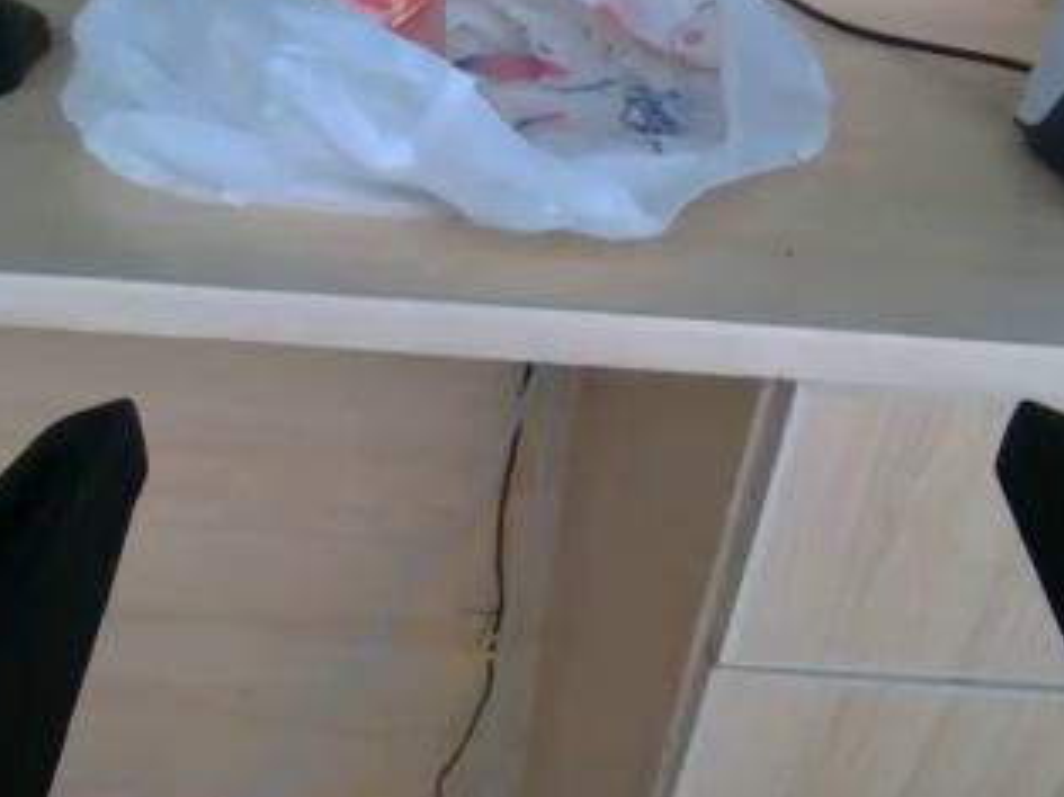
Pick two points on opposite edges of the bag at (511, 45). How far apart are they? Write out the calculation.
Physical span: about 30.2 cm
Edge pixels: (76, 45), (808, 45)
Span in pixels = 808 - 76 = 732 px
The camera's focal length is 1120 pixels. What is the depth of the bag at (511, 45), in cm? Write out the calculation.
Distance from the camera = focal length * physical span / span in pixels = 1120 * 30.2 / 732 = 46.2 cm
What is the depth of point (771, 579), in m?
0.412
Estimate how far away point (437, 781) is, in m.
1.242
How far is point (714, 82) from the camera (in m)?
0.439
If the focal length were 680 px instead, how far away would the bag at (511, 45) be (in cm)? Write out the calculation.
Distance from the camera = focal length * physical span / span in pixels = 680 * 30.2 / 732 = 28.1 cm
